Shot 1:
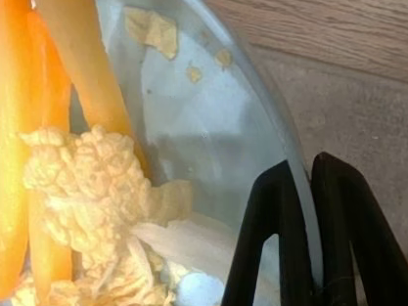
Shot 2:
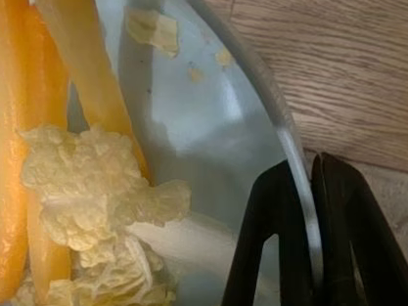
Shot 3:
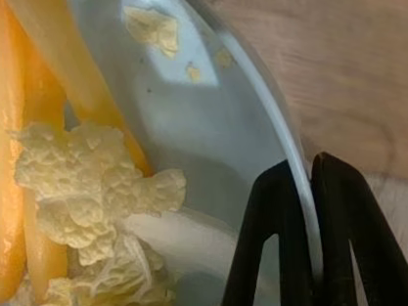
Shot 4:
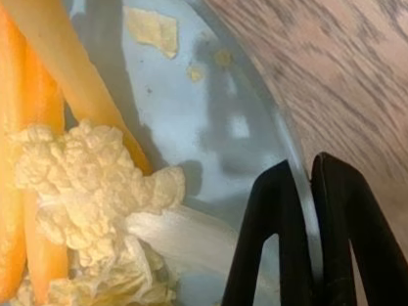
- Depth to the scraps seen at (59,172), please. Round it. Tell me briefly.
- About 13 cm.
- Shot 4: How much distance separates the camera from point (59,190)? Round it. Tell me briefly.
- Around 13 cm.
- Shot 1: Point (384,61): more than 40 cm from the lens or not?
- Yes.
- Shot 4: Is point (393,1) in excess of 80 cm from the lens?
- No.
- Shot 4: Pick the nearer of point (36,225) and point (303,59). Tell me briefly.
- Looks like point (36,225).
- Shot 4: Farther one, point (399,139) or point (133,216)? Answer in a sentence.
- Point (399,139) is further away.
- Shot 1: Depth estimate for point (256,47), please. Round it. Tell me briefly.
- Estimated at 71 cm.
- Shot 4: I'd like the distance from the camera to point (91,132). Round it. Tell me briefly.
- Somewhere near 13 cm.
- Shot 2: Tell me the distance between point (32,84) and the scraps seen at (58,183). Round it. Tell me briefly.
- Around 2 cm, point to point.
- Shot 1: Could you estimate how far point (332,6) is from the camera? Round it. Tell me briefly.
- Close to 69 cm.
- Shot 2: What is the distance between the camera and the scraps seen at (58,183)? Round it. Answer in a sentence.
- The camera is 13 cm from the scraps seen at (58,183).
